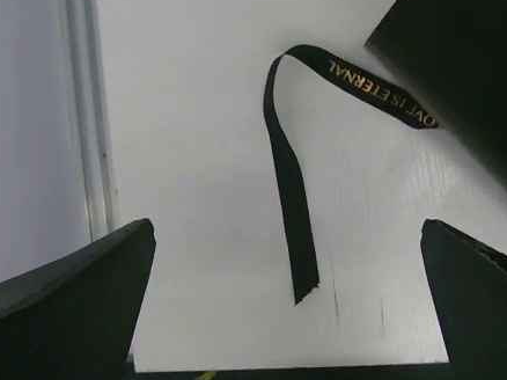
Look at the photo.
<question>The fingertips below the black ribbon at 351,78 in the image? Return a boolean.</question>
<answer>true</answer>
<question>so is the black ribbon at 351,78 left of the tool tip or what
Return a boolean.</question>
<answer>false</answer>
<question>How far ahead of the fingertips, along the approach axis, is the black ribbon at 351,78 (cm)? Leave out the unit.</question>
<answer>24.0</answer>
